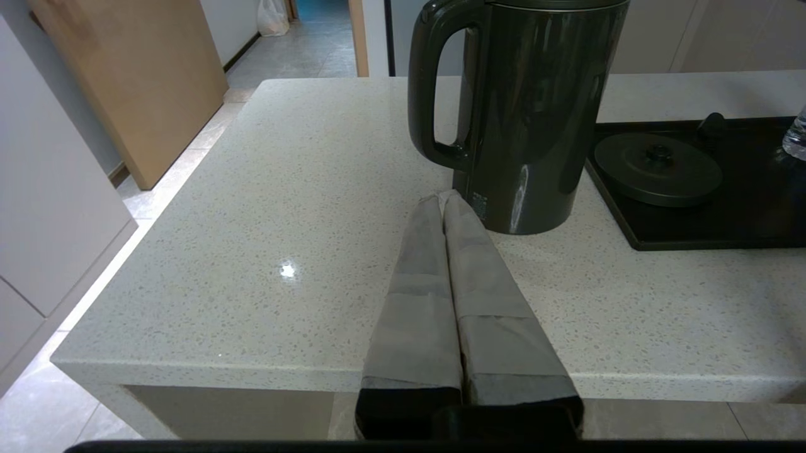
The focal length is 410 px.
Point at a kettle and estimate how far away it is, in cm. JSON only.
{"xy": [534, 114], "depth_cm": 36.1}
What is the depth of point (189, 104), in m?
2.66
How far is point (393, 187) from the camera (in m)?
0.53
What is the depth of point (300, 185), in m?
0.54
